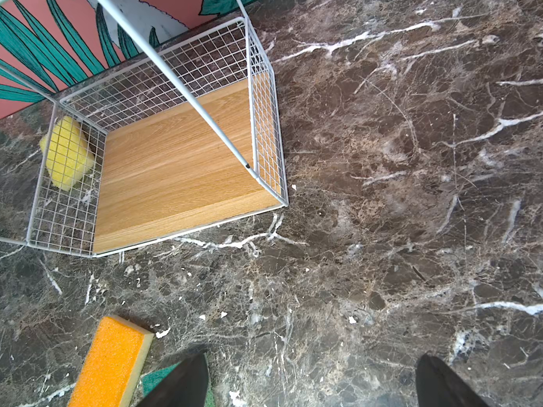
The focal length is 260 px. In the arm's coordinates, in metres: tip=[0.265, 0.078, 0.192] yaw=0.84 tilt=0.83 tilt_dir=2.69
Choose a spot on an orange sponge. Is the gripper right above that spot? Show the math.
Orange sponge: pixel (107, 379)
Where the gripper would land: (364, 335)
Offset right in the picture ≈ -0.297 m
Offset up in the picture ≈ -0.051 m
Picture right, in the arm's axes = (cos(yaw), sin(yaw)) = (cos(0.84), sin(0.84)) = (0.667, 0.745)
Picture up, in the arm's axes = (-sin(yaw), cos(yaw)) = (-0.745, 0.667)
Move = offset right · picture right + offset up · picture up = -0.297 · (0.667, 0.745) + (-0.051) · (-0.745, 0.667) = (-0.160, -0.255) m
Goal = tip + move = (0.265, 0.078) + (-0.160, -0.255) = (0.105, -0.177) m
Length of the move = √((-0.160)² + (-0.255)²) = 0.301 m
Lined up (within 0.02 m)? 0.301 ≥ 0.02, so no
